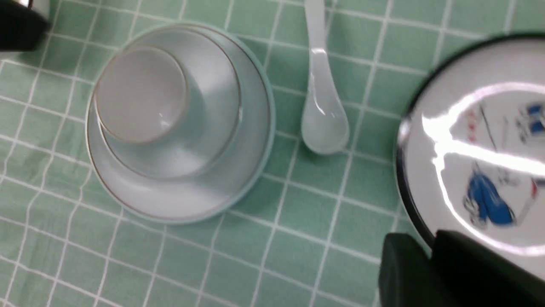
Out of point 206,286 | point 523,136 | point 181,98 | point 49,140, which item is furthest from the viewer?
point 49,140

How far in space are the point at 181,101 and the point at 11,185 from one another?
0.244 metres

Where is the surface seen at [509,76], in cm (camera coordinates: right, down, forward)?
(18.1, -6.6, 30.7)

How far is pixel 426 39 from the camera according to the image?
329 millimetres

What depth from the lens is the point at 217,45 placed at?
30.9 centimetres

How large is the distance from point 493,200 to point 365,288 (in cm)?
12.2

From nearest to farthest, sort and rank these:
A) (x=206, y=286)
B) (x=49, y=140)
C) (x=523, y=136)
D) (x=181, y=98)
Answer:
1. (x=181, y=98)
2. (x=523, y=136)
3. (x=206, y=286)
4. (x=49, y=140)

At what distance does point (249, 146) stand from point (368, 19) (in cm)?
15.3

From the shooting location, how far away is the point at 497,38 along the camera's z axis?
29.8cm

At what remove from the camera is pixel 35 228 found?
1.252ft

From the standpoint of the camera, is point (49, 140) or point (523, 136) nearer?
point (523, 136)

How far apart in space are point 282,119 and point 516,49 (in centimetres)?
19.3

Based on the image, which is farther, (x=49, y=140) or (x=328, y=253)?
(x=49, y=140)

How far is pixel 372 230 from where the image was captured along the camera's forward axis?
1.052 feet

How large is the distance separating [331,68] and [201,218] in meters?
0.173

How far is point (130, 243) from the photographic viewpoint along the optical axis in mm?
361

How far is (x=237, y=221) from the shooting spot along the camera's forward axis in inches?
13.49

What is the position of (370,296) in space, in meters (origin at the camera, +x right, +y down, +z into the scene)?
(0.073, 0.110, 0.316)

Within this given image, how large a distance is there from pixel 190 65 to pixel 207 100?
1.25 inches

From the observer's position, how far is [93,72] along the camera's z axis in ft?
1.268

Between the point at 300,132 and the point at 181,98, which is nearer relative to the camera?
the point at 181,98

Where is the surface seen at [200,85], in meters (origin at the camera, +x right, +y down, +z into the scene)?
(-0.063, -0.059, 0.304)

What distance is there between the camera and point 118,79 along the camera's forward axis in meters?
0.285
